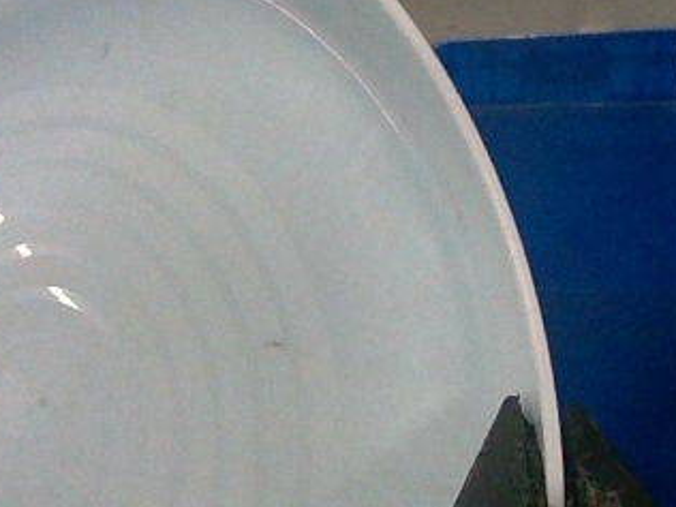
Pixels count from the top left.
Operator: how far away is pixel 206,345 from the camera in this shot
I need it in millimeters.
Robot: 126 millimeters
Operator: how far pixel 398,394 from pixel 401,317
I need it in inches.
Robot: 0.4 inches
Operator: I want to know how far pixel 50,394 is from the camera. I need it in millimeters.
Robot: 140 millimeters
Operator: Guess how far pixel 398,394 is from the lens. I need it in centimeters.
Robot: 11.0 centimeters
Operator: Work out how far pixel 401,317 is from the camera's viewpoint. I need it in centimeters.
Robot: 11.0 centimeters
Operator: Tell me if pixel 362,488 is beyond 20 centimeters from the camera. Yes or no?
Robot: No
